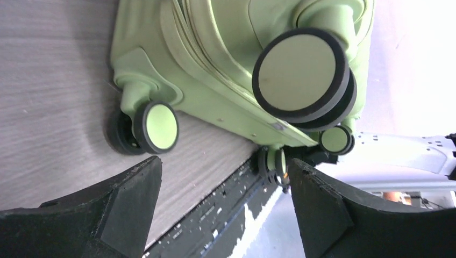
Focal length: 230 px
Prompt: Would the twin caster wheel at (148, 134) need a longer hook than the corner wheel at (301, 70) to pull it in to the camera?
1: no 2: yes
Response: 2

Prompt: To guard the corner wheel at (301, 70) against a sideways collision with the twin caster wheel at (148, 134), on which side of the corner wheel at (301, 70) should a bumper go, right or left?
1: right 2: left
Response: 2

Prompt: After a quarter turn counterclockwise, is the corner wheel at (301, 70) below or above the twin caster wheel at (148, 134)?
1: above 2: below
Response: 1

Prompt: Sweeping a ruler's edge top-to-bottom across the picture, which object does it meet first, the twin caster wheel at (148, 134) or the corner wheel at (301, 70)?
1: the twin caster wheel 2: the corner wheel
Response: 2

